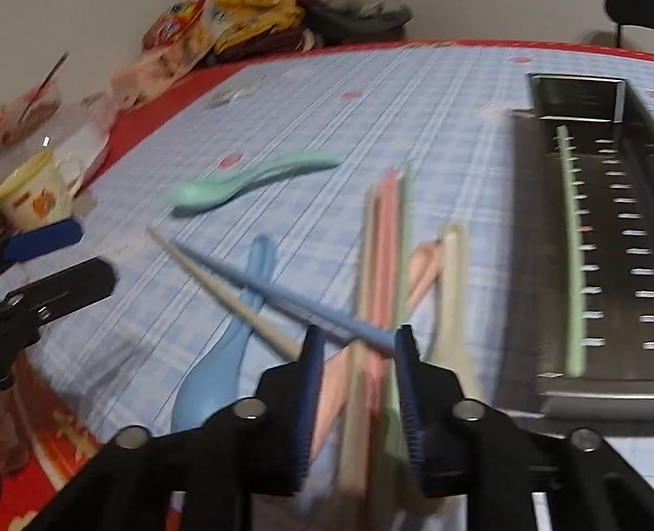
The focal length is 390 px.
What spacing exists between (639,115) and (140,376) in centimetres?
38.7

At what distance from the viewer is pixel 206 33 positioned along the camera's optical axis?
80.4 cm

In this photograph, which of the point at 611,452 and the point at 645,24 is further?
the point at 645,24

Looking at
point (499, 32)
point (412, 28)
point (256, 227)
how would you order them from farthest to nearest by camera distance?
point (412, 28)
point (499, 32)
point (256, 227)

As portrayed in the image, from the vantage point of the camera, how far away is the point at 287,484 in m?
0.069

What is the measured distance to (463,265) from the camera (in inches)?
7.69

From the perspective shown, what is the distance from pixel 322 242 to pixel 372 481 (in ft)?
0.513

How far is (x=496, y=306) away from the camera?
18.2 centimetres

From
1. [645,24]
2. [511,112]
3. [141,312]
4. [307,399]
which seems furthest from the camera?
[645,24]

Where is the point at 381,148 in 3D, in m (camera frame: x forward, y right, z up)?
(0.316, 0.045, 0.098)

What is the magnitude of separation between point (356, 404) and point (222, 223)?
7.71 inches

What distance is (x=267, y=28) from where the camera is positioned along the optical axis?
809 mm

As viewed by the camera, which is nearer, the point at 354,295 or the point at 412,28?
the point at 354,295

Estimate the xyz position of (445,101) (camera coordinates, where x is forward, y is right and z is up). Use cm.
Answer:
(35.3, 11.7, 16.2)

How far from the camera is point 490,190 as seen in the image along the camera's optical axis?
242mm

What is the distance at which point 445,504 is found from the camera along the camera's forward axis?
0.411 ft

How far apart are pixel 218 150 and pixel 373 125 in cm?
17.2

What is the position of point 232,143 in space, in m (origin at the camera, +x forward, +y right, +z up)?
(0.409, -0.106, 0.132)

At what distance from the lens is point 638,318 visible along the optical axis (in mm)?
146

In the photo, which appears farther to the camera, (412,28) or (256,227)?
(412,28)

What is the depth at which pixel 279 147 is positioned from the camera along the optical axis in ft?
1.214

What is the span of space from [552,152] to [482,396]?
20.3cm

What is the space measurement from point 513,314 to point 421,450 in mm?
126
